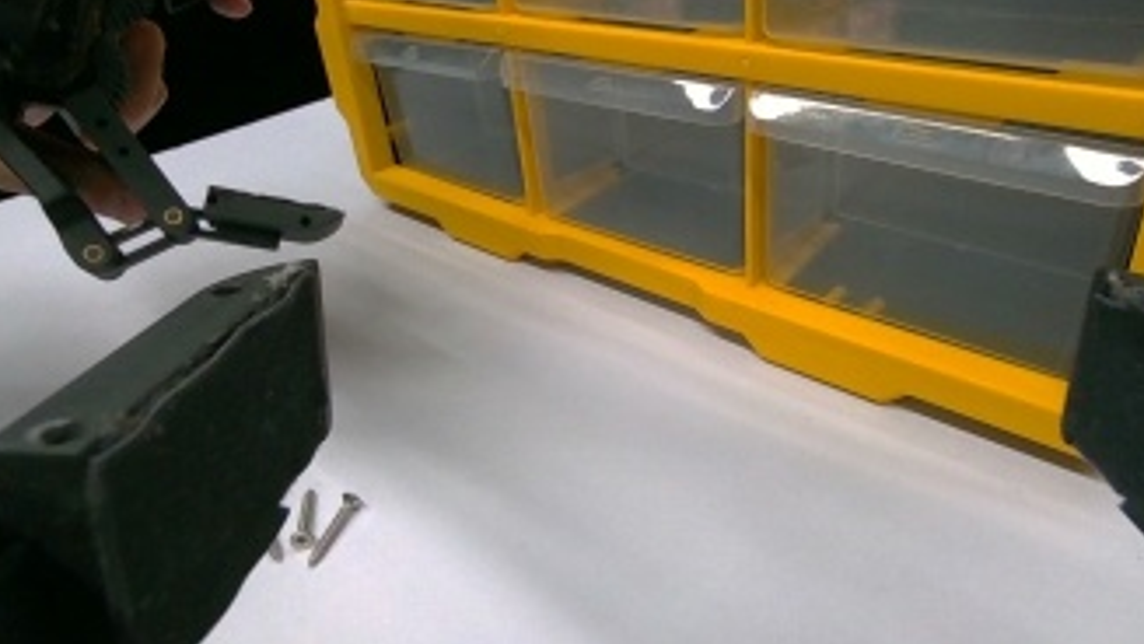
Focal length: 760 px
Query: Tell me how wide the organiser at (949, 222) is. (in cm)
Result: 11.1
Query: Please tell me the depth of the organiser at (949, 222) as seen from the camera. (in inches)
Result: 9.4
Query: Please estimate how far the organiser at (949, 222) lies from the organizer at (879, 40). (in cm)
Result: 6.2
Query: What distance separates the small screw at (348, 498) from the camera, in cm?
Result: 24.9
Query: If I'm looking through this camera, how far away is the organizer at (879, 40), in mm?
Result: 225
